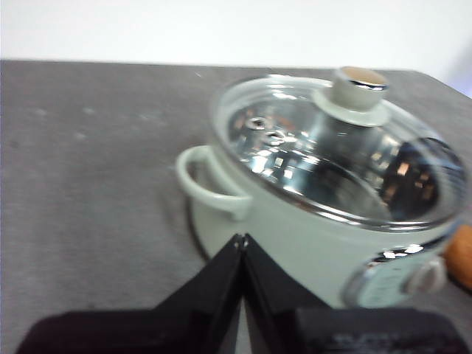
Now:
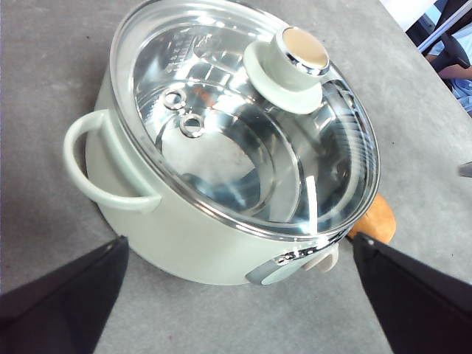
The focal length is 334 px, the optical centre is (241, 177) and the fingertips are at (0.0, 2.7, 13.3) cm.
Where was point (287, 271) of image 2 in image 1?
[386, 292]
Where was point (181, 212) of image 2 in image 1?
[270, 210]
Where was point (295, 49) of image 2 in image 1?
[356, 77]
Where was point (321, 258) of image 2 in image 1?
[422, 274]
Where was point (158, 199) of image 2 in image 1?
[249, 200]
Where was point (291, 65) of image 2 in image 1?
[354, 87]
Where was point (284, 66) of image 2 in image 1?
[348, 89]
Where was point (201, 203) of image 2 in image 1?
[287, 195]
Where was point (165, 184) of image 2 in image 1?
[254, 184]
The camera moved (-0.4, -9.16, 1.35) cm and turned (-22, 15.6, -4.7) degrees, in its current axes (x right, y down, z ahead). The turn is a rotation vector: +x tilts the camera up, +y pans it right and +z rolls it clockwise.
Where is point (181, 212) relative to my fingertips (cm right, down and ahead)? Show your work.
Match in image 1: (270, 210)
Lens distortion: small
With the camera's turn undone = (270, 210) rotated by (22, -15.6, 4.7) degrees = (179, 76)
Disparity in y = 76 − 212 = -136 px
Pixels from centre = 76 − 177 = -101 px
Depth = (focal length × move down − pixels from centre × move ahead) / disparity = (334 × (-9.16) − (-101) × 1.35) / (-136) = (-3059.44 − (-136.35)) / (-136) = -2923.09 / (-136) = 21.5 cm
Right of the camera = (x − centre x) × depth / focal length = (181 − 241) × 21.5 / 334 = -3.9 cm
Down from the camera = (y − centre y) × depth / focal length = (212 − 177) × 21.5 / 334 = 2.3 cm
From the fingertips = (right, down, depth) − fingertips = (-3.9, 2.3, 21.5) − (0.0, 2.7, 13.3) = (-3.9, -0.4, 8.2) cm
Between the fingers? no
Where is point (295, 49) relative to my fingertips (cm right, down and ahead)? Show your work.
Match in image 1: (356, 77)
Lens distortion: small
With the camera's turn undone = (356, 77) rotated by (22, -15.6, 4.7) degrees = (288, -69)
Disparity in y = -69 − 49 = -118 px
Pixels from centre = -69 − 177 = -246 px
Depth = (focal length × move down − pixels from centre × move ahead) / disparity = (334 × (-9.16) − (-246) × 1.35) / (-118) = (-3059.44 − (-332.1)) / (-118) = -2727.34 / (-118) = 23.1 cm
Right of the camera = (x − centre x) × depth / focal length = (295 − 241) × 23.1 / 334 = 3.7 cm
Down from the camera = (y − centre y) × depth / focal length = (49 − 177) × 23.1 / 334 = -8.9 cm
From the fingertips = (right, down, depth) − fingertips = (3.7, -8.9, 23.1) − (0.0, 2.7, 13.3) = (3.7, -11.6, 9.8) cm
Between the fingers? no
